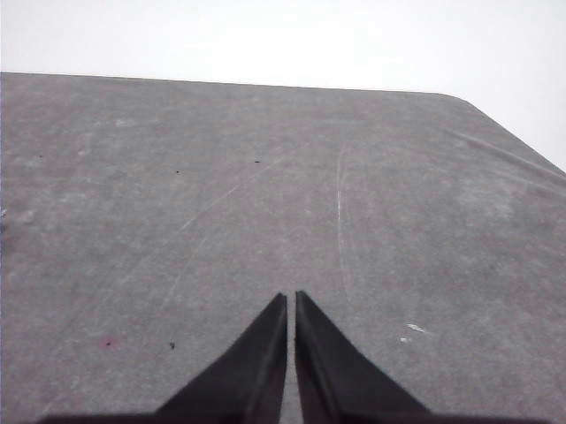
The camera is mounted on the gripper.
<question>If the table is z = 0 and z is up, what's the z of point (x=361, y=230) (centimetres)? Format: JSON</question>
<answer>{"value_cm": 0.0}</answer>
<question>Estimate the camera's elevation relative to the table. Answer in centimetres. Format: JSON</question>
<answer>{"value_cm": 20.8}</answer>
